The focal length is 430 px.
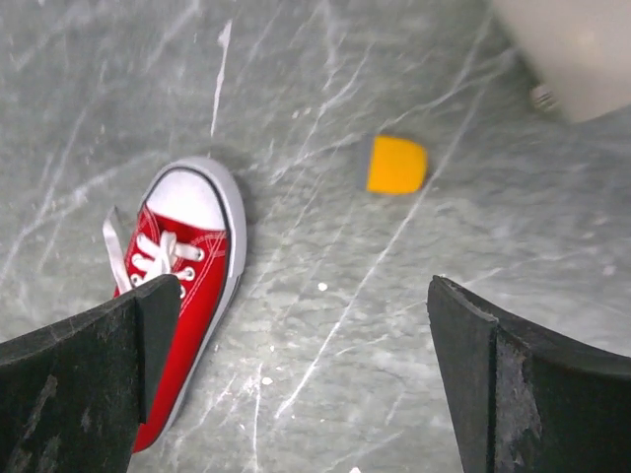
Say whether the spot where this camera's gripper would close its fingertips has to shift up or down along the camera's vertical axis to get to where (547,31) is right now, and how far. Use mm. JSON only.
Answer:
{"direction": "up", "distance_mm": 127}

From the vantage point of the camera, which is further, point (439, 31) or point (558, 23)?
point (439, 31)

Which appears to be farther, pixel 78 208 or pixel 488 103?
pixel 78 208

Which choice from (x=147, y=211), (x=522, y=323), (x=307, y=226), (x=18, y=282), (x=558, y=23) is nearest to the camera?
(x=522, y=323)

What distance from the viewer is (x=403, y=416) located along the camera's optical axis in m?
0.354

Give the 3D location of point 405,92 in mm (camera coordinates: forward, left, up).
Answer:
(348, -74, 118)

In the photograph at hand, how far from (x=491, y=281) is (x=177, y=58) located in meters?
0.324

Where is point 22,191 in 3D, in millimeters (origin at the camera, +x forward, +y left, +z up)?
(389, 268, 41)

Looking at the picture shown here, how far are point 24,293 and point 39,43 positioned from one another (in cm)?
22.7

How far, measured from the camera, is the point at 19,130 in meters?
0.388

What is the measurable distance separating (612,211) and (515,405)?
1.049ft

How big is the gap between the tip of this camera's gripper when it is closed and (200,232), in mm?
197

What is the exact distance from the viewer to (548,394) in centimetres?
7.1

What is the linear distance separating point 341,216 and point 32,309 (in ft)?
0.968

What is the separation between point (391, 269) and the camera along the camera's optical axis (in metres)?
0.352

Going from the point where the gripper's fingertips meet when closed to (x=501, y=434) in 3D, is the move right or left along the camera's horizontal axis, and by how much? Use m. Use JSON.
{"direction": "right", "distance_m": 0.044}

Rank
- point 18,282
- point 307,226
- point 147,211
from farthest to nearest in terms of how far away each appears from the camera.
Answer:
point 18,282 > point 307,226 > point 147,211

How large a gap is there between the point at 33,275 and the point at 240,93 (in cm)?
25.1

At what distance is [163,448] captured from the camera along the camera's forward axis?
0.379m

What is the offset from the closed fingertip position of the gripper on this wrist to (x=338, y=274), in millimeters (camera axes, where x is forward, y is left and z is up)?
(208, -24, -14)

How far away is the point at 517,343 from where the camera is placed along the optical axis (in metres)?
0.084

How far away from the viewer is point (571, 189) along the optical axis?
13.18 inches

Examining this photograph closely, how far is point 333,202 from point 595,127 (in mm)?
215

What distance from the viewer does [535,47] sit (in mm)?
244

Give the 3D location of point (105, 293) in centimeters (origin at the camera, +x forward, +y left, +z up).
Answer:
(38.1, 18.8, -5.0)

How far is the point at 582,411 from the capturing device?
0.062 meters

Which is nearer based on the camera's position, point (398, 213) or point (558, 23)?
point (558, 23)
